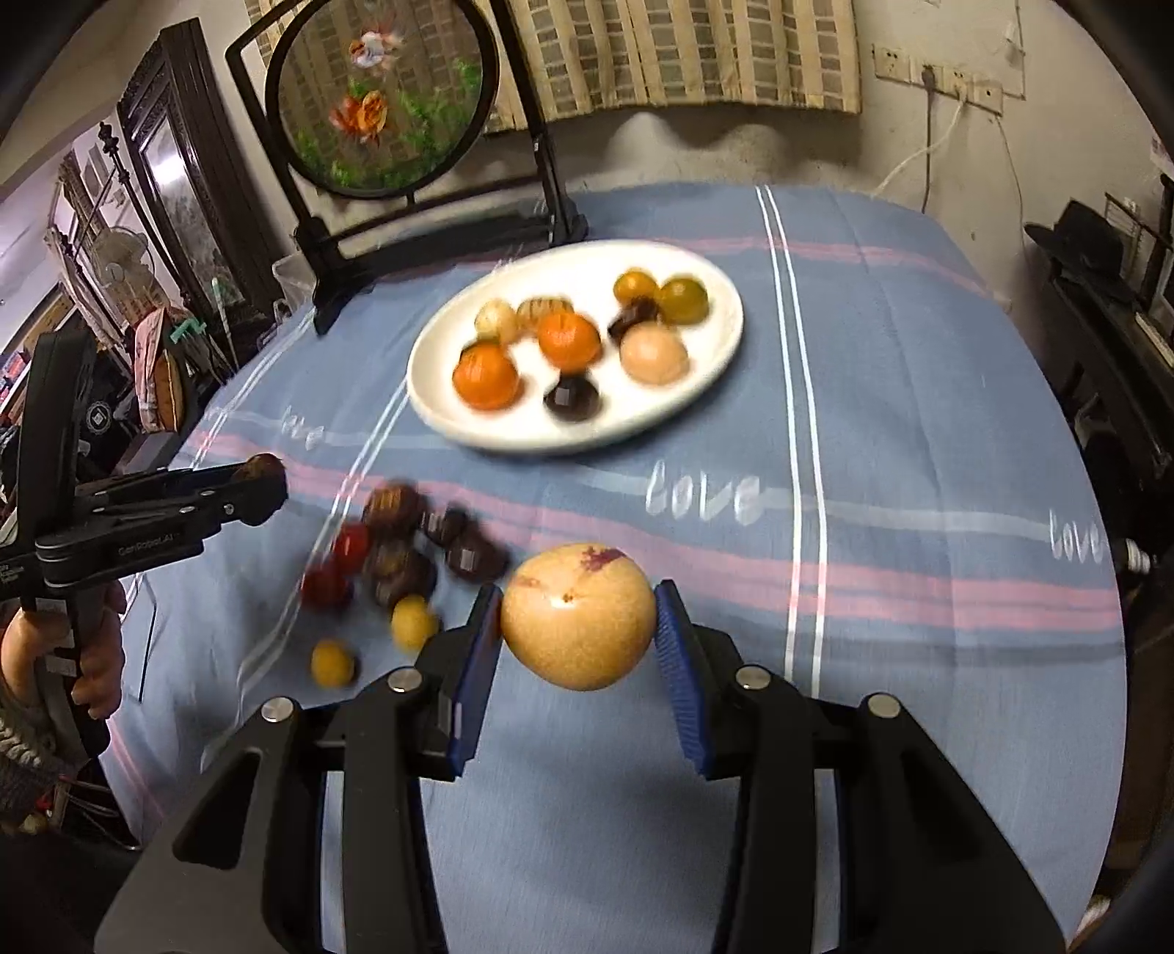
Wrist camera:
Q1. If a portrait-mode effect kept the foreground crisp and blurred the background, which of the small yellow fruit near <332, 664> or the round tan fruit near <577, 607> would end up blurrier?
1. the small yellow fruit
2. the round tan fruit
A1. 1

Q2. If the arm swaps the places of the round tan fruit near <577, 607> and the small yellow fruit near <332, 664>, which way does the round tan fruit near <577, 607> travel in the image, right or left?
1. left
2. right
A2. 1

Q3. To pass between the small yellow fruit near <332, 664> and the round tan fruit near <577, 607> without going around either, which side of the round tan fruit near <577, 607> should the fingers skim past, right or left?
1. left
2. right
A3. 1

Q4. Is it correct to say that the round tan fruit near <577, 607> sits nearer to the camera than the small yellow fruit near <332, 664>?
1. yes
2. no
A4. 1

